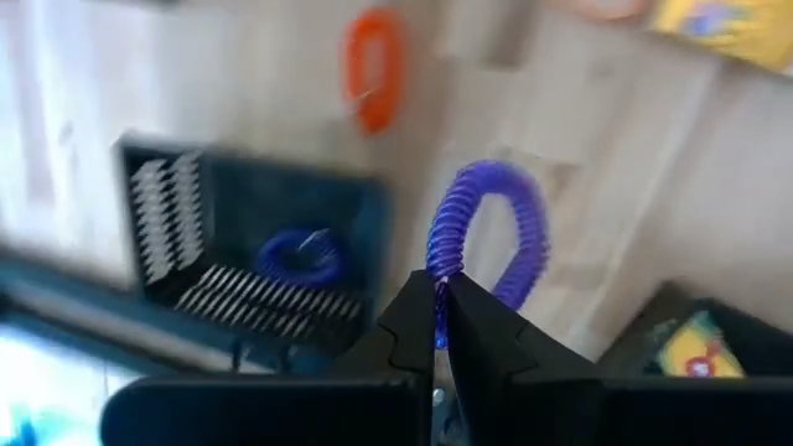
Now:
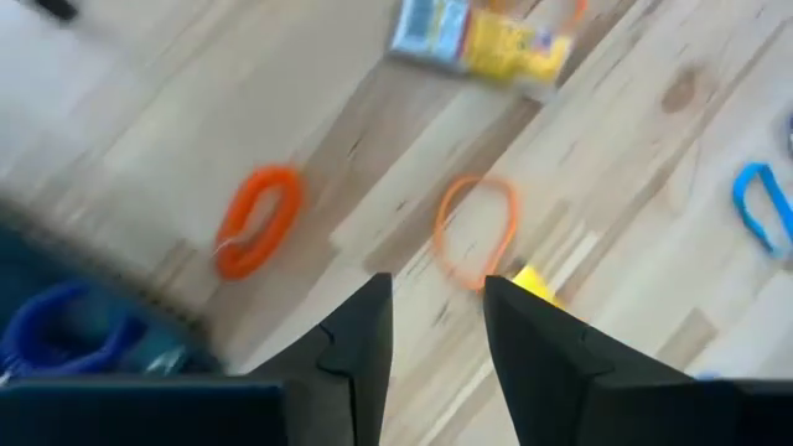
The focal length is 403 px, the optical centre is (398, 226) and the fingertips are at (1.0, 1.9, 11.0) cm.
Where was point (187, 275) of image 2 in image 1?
[344, 144]
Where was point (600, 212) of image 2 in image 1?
out of view
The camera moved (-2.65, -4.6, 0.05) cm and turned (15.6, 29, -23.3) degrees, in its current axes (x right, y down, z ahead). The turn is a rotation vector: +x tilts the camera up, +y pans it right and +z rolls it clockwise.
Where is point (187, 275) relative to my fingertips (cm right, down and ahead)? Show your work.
Match in image 1: (344, 144)
Lens distortion: small
Corrected for the turn = (344, 144) rotated by (-15.6, -29, 23.3) degrees = (133, 185)
Parallax in y = 185 − 275 = -90 px
Pixels from centre = 185 − 226 = -41 px
Depth = (focal length × move down − pixels from centre × move ahead) / parallax = (403 × (-4.6) − (-41) × 0.05) / (-90) = (-1853.8 − (-2.05)) / (-90) = -1851.75 / (-90) = 20.6 cm
Right of the camera = (x − centre x) × depth / focal length = (187 − 398) × 20.6 / 403 = -10.8 cm
Down from the camera = (y − centre y) × depth / focal length = (275 − 226) × 20.6 / 403 = 2.5 cm
Offset = (right, down, depth) − fingertips = (-10.8, 2.5, 20.6) − (1.0, 1.9, 11.0) = (-11.8, 0.6, 9.6) cm
Between the fingers? no
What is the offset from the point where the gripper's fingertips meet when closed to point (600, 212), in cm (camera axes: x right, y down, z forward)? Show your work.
Match in image 1: out of view, so can't triangulate
Depth by eye ≈ 25.8 cm
Right of the camera = (x − centre x) × depth / focal length = (600 − 398) × 25.8 / 403 = 12.9 cm
Down from the camera = (y − centre y) × depth / focal length = (212 − 226) × 25.8 / 403 = -0.9 cm
Offset = (right, down, depth) − fingertips = (12.9, -0.9, 25.8) − (1.0, 1.9, 11.0) = (11.9, -2.8, 14.8) cm
Between the fingers? no
